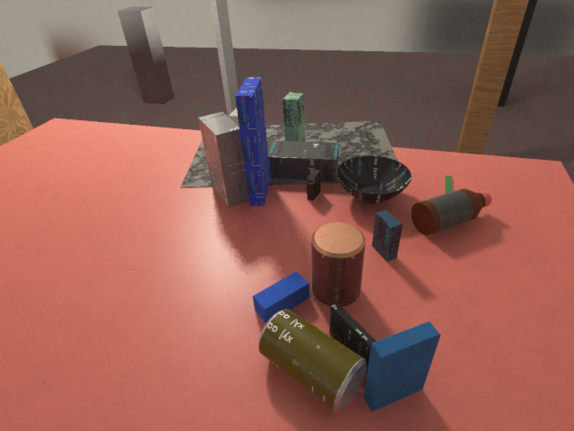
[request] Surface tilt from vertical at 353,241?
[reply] 90°
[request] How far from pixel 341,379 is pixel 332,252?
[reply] 15.5 cm
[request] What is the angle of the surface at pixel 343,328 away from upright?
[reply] 1°
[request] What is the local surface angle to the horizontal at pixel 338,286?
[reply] 90°
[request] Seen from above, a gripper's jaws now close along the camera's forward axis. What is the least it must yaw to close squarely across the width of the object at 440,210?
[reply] 22°
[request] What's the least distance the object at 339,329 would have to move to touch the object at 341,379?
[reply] 0.7 cm
